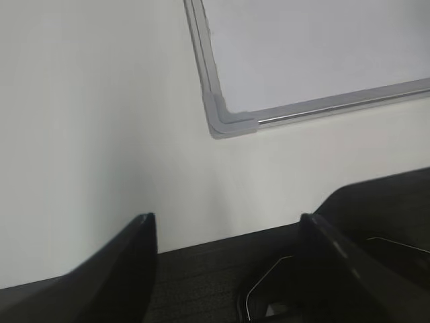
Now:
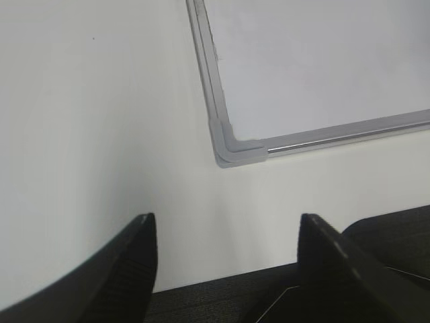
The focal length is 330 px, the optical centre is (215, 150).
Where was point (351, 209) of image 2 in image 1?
[337, 175]
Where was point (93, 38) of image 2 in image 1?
[87, 14]
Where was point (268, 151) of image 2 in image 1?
[259, 122]
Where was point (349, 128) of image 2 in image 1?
[336, 99]
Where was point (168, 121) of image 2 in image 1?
[163, 95]
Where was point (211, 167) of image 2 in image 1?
[205, 138]
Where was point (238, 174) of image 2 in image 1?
[231, 145]
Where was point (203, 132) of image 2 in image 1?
[197, 105]
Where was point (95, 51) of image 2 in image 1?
[89, 27]
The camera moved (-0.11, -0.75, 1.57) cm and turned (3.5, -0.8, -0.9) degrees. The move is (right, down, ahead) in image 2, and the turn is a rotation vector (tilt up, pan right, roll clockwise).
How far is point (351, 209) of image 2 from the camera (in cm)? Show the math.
Same point in image 1: (337, 175)
Lens distortion: small
Without the rotation = (337, 175) rotated by (-3.5, 0.8, 0.9) degrees = (343, 198)
Shift in y = 198 - 209 = -11 px
Pixels from centre = 198 - 150 = 48 px
Depth = (focal length * move down - pixels from centre * move ahead) / shift = (330 * (-0.75) - 48 * 1.57) / (-11) = (-247.5 - 75.36) / (-11) = -322.86 / (-11) = 29.4 cm
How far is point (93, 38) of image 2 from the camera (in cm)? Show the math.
Same point in image 1: (87, 14)
Lens distortion: small
Without the rotation = (87, 14) rotated by (-3.5, 0.8, 0.9) degrees = (97, 36)
Shift in x = 97 - 93 = 4 px, too small to triangulate
Depth by eye ~ 35.9 cm
